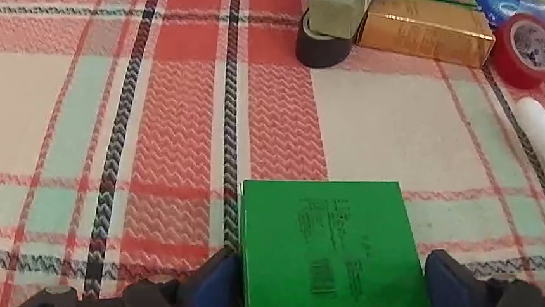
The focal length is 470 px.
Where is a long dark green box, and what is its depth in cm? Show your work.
Location: (331, 266)
Opposite edges: (243, 266), (418, 259)
Size in the image = √((418 - 243)² + (266 - 259)²) = 175 px
Real size ≈ 5.5 cm
Distance = focal length · real size / size in the image = 470 · 5.5 / 175 = 14.8 cm
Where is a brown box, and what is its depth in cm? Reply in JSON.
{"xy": [409, 25], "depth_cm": 26.8}
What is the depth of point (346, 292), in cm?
13.7
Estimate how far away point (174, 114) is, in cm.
21.0
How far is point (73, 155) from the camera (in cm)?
18.0
